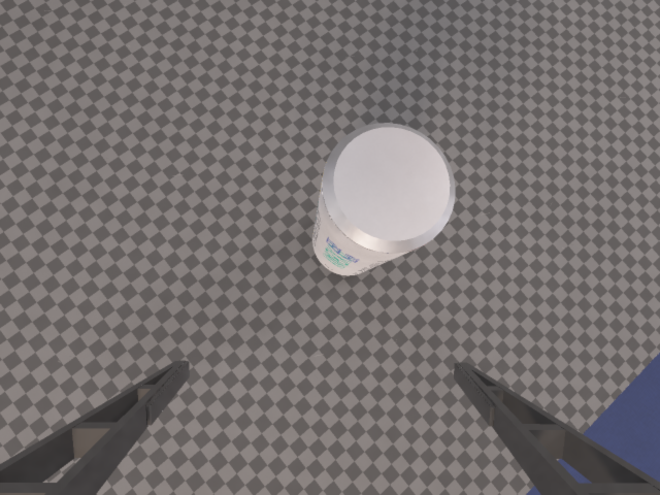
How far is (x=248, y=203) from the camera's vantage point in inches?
10.19

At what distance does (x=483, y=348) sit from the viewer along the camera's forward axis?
257 mm

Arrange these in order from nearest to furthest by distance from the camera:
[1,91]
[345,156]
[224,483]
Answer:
[345,156] → [224,483] → [1,91]

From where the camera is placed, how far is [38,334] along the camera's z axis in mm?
233

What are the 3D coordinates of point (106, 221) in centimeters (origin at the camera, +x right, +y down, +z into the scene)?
(-16.4, -1.9, 24.9)

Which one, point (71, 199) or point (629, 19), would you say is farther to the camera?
point (629, 19)

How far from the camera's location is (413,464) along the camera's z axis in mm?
240

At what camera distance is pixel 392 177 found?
129 mm

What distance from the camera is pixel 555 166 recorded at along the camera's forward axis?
0.933ft

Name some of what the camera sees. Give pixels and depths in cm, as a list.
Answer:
- can (381, 198): 12.7 cm

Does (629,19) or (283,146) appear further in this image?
(629,19)

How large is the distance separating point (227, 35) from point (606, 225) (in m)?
0.35

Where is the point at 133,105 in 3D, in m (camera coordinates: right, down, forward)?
(-0.153, -0.110, 0.263)

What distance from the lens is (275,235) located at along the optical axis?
0.843 ft

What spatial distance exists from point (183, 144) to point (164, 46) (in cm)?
8.5

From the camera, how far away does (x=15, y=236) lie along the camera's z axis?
24.2cm

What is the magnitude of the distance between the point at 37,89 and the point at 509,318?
40.3 centimetres

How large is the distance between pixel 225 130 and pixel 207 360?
0.17 metres
